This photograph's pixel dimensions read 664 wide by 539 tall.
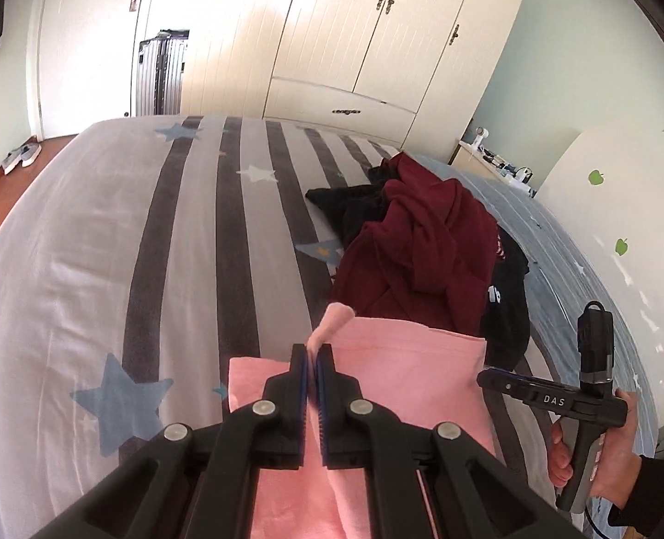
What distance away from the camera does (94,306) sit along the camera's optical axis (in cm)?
21.7

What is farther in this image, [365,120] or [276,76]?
[365,120]

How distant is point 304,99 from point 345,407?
4.469ft

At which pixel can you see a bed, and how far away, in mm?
(88,260), 244 mm

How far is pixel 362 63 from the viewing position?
41.99 inches

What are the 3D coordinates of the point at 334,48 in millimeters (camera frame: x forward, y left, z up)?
(980, -30, 993)

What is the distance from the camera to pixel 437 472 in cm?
5.8

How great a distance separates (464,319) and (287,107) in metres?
1.228

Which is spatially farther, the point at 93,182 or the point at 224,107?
the point at 224,107

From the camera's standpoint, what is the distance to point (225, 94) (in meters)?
1.013

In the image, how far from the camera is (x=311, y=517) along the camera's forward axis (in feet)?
0.518

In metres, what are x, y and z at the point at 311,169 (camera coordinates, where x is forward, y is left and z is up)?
(0.527, 0.037, 0.196)

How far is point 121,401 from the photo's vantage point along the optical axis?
17.5 centimetres

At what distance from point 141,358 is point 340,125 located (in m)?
1.375

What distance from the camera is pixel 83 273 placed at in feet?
0.760

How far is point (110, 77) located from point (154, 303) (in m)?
1.882

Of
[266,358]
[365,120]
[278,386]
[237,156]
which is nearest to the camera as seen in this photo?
[278,386]

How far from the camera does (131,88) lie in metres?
1.147

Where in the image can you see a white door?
(84,48)
